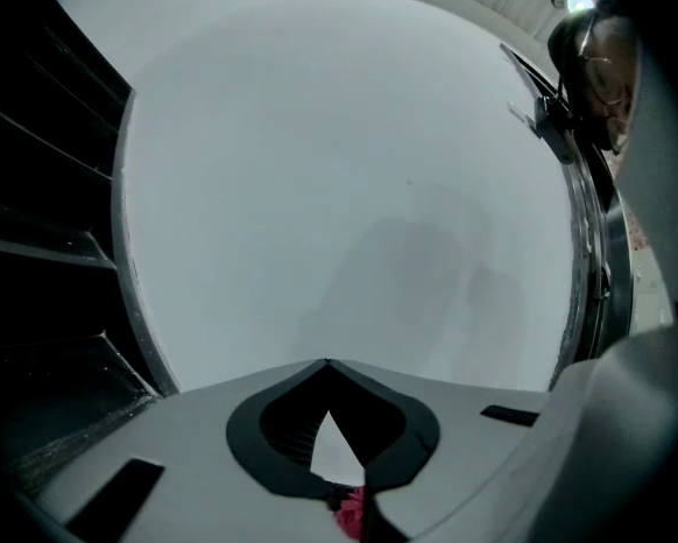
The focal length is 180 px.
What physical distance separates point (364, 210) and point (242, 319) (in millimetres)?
257

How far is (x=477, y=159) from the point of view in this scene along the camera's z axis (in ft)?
1.008

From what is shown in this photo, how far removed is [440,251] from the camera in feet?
0.909

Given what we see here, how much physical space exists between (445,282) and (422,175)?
0.200 metres

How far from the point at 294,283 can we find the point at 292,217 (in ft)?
0.341

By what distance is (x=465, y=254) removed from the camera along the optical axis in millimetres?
281

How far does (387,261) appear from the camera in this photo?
268mm

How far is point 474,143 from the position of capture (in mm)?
312

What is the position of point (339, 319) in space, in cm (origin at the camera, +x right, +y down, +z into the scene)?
(0.1, 7.1, 25.4)

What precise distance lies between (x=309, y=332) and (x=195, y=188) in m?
0.334

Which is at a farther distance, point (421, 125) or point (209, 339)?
point (421, 125)

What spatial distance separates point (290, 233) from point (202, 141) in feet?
1.015

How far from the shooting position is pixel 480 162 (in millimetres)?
307

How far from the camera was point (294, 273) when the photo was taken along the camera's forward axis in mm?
255

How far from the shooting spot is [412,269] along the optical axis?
270 millimetres

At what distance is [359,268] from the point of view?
263 millimetres

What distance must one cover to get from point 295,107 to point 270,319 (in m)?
0.423

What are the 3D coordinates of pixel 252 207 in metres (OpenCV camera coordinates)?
(-0.142, -0.104, 0.258)

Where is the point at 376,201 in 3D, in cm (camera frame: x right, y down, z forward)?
(6.4, -11.7, 27.7)
